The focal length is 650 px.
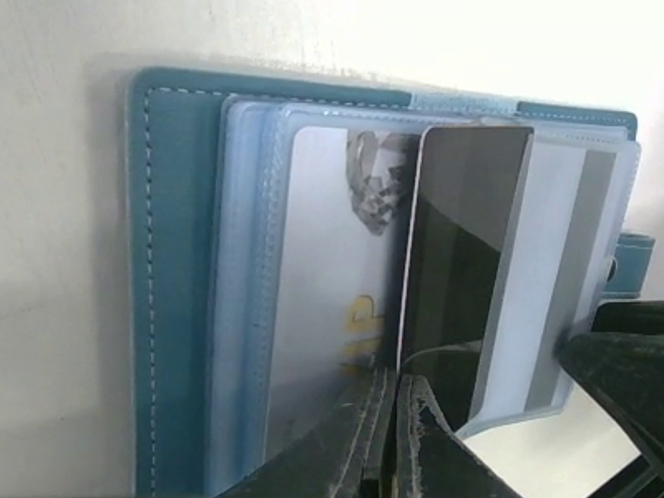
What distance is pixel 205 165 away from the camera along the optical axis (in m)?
0.124

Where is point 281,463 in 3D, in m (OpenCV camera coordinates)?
(-0.007, 0.030, 0.089)

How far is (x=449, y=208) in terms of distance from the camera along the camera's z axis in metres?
0.145

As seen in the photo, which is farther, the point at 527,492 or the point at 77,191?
the point at 527,492

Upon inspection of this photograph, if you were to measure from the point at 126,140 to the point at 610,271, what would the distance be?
0.157 m

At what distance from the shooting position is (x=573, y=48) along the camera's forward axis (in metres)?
0.178

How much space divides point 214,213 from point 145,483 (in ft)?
0.195

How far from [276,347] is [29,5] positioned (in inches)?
2.81

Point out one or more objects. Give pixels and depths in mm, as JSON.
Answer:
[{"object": "dark credit card", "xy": [462, 229], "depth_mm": 149}]

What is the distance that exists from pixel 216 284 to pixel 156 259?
12 millimetres

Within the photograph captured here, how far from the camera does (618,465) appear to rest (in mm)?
282

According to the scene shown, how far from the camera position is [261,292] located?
0.130 metres

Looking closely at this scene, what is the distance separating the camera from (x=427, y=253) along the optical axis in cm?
14.5

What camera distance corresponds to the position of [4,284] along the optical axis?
116 mm

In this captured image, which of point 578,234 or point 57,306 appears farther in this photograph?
point 578,234

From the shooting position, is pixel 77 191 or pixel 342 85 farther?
pixel 342 85

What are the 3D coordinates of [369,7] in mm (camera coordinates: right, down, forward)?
(8, -50, 140)

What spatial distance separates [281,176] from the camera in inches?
4.93
